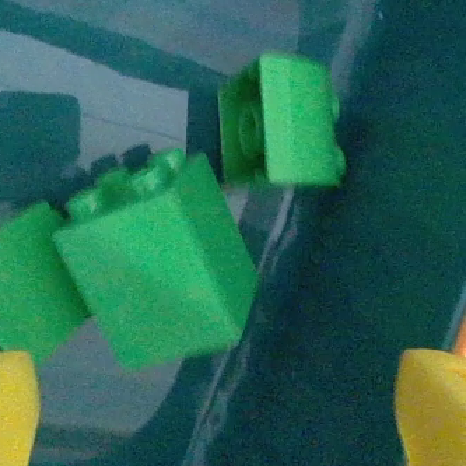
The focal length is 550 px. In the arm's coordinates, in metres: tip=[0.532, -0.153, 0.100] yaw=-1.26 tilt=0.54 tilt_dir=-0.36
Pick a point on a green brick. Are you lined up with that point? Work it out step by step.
Green brick: pixel (157, 276)
Spot straight below the gripper: (166, 326)
Offset right in the picture ≈ -0.002 m
Offset up in the picture ≈ 0.011 m
Picture right, in the arm's axes = (cos(yaw), sin(yaw)) = (cos(-1.26), sin(-1.26)) = (0.306, -0.952)
Picture up, in the arm's axes = (-sin(yaw), cos(yaw)) = (0.952, 0.306)
Move = offset right × picture right + offset up × picture up = -0.002 × (0.306, -0.952) + 0.011 × (0.952, 0.306) = (0.010, 0.005) m
Target = tip + move = (0.532, -0.153) + (0.010, 0.005) = (0.542, -0.148) m
Length of the move = √(0.010² + 0.005²) = 0.011 m
Lined up (within 0.02 m)? 0.011 < 0.02, so yes
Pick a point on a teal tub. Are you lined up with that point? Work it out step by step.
Teal tub: pixel (444, 115)
Spot straight below the gripper: (166, 326)
Offset right in the picture ≈ 0.070 m
Offset up in the picture ≈ 0.048 m
Picture right, in the arm's axes = (cos(yaw), sin(yaw)) = (cos(-1.26), sin(-1.26)) = (0.306, -0.952)
Picture up, in the arm's axes = (-sin(yaw), cos(yaw)) = (0.952, 0.306)
Move = offset right × picture right + offset up × picture up = 0.070 × (0.306, -0.952) + 0.048 × (0.952, 0.306) = (0.067, -0.052) m
Target = tip + move = (0.532, -0.153) + (0.067, -0.052) = (0.599, -0.205) m
Length of the move = √(0.067² + (-0.052)²) = 0.085 m
Lined up (within 0.02 m)? 0.085 ≥ 0.02, so no
